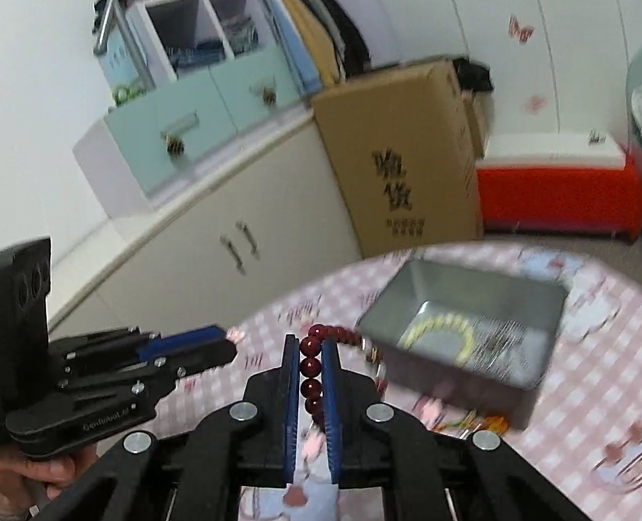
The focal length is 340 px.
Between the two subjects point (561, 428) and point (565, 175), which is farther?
point (565, 175)

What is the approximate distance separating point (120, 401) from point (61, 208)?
3.663 ft

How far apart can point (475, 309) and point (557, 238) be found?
4.344 feet

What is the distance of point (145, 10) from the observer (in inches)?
27.09

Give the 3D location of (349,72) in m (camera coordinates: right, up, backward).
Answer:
(0.128, 0.802, -1.312)

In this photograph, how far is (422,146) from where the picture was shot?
97.2 cm

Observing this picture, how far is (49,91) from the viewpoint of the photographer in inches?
30.75

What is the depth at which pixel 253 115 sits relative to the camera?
1034 mm

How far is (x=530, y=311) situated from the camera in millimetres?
242

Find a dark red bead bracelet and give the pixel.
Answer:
[310,372]

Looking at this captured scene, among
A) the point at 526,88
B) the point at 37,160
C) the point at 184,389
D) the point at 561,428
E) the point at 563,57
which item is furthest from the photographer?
the point at 526,88

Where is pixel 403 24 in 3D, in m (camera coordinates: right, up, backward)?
(0.392, 1.088, -1.282)

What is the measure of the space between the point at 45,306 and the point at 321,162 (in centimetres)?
108.5

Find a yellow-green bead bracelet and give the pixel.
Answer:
(437,338)

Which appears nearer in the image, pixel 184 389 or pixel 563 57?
pixel 184 389

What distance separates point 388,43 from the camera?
1329mm

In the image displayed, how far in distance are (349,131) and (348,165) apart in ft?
0.43

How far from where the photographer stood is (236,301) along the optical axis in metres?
0.91

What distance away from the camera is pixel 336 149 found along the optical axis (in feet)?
3.71
